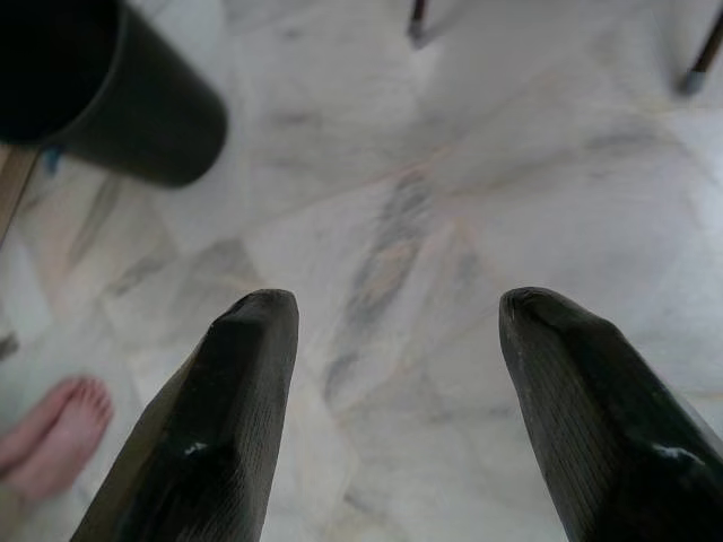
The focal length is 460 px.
The z-distance from the camera to pixel (348, 351) is 74.5 cm.
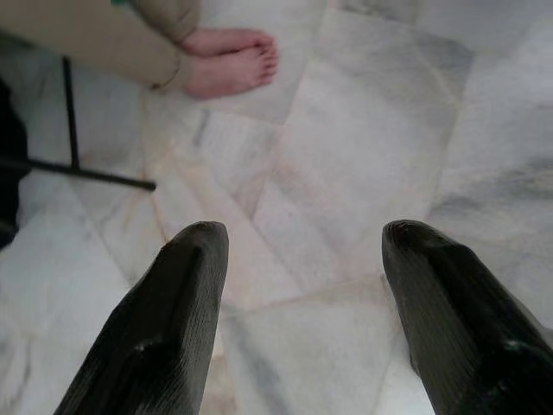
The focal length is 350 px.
The z-distance from the camera to pixel (284, 88) is 78.3 cm.
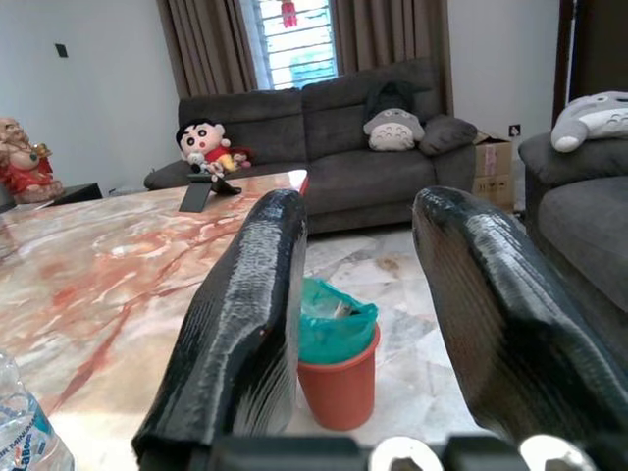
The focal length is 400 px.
The z-distance from the camera to pixel (335, 324) is 98.7 cm.
